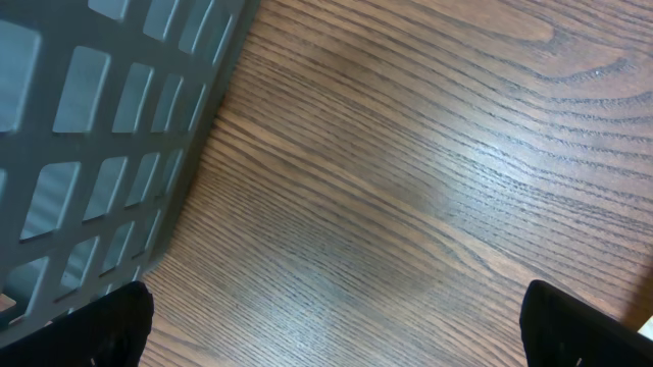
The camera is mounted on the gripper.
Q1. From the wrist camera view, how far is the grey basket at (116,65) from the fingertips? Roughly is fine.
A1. 4 in.

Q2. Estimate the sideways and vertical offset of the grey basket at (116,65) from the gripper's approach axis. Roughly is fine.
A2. 3 in left, 2 in up.

